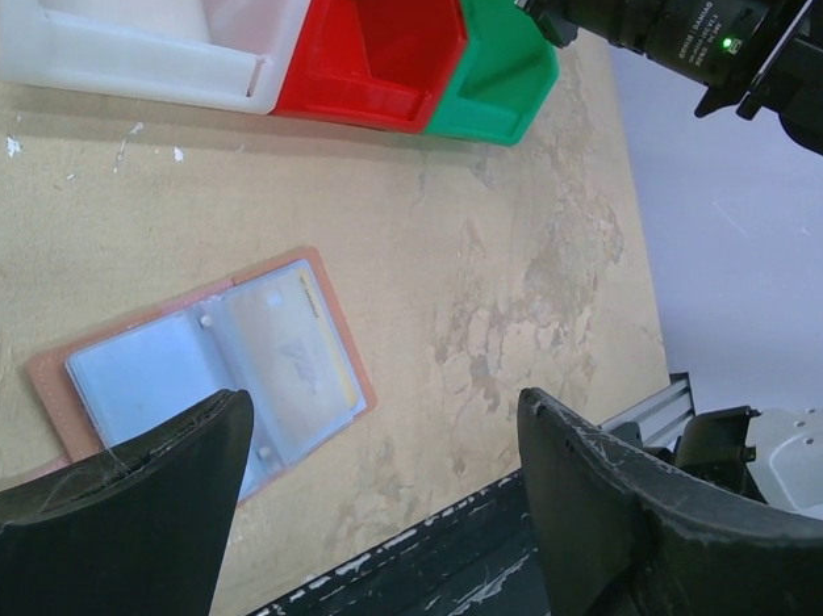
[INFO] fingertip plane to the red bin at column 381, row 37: 0.307 m
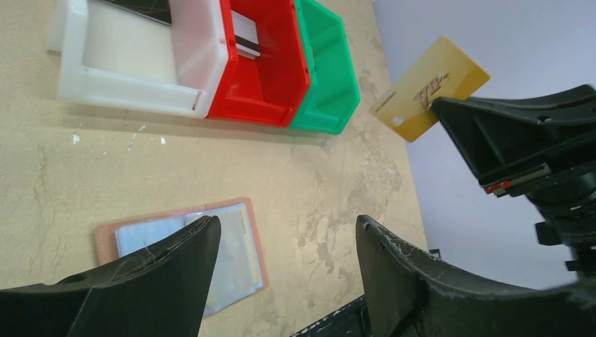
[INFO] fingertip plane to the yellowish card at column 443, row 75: 0.137 m
